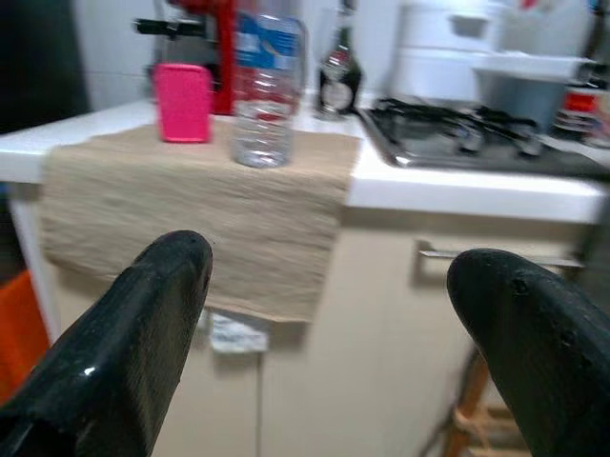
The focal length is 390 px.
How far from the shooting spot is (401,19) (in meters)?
0.693

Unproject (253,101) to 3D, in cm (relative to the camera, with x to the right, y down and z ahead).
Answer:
(-5.3, -12.1, 37.9)

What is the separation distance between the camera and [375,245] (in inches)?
17.64

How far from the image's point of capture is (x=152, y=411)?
0.068 meters

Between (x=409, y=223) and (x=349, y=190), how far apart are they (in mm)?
82

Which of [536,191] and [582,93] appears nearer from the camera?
[536,191]

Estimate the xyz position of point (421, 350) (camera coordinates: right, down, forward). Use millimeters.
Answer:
(153, 168, 514)

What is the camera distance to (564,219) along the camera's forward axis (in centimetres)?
41.9

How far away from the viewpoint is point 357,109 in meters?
0.823

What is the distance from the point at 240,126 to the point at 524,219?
12.80 inches

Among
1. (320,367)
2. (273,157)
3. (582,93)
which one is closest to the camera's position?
(273,157)

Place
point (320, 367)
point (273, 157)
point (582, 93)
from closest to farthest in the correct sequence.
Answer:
point (273, 157) < point (320, 367) < point (582, 93)

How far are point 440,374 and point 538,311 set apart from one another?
52.0cm

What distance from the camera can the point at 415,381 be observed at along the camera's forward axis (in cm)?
53.8

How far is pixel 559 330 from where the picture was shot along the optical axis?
0.211 feet

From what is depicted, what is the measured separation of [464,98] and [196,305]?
0.711 metres

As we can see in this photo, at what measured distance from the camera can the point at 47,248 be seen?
17.17 inches

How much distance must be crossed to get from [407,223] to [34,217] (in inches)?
16.88

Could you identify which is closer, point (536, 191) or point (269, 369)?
point (536, 191)

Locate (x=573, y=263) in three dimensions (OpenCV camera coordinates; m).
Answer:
(0.304, 0.045, 0.441)

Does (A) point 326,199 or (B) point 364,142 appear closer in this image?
(A) point 326,199

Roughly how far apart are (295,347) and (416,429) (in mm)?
244

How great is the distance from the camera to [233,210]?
41.4 cm
